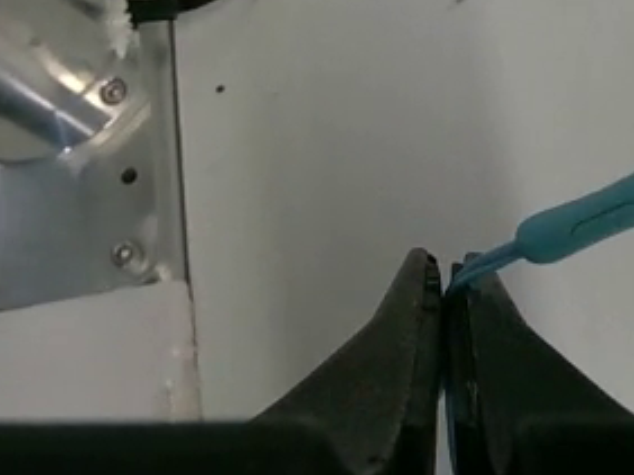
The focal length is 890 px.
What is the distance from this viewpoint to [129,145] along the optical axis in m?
0.34

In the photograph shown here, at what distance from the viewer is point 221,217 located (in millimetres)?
334

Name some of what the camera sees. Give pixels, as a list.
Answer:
- inline remote (608,208)

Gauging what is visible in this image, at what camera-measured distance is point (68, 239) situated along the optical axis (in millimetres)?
337

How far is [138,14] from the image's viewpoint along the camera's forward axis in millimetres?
335

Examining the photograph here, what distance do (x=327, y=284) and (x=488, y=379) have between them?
227 millimetres

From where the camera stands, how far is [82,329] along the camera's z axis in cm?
33.4

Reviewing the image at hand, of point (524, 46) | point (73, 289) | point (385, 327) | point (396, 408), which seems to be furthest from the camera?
point (73, 289)

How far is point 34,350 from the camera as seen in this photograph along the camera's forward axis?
0.34 m

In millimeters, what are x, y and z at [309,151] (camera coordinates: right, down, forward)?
(-2, -32, 330)

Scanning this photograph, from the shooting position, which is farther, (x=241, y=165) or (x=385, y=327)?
(x=241, y=165)

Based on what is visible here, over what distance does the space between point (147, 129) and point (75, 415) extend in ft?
0.34

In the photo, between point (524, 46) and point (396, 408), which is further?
point (524, 46)

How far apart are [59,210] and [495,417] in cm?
28.2

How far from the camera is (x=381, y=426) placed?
80mm

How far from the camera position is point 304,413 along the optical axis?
0.09 m

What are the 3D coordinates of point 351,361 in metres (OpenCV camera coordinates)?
(0.004, 0.013, 0.100)

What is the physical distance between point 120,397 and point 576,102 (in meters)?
0.19
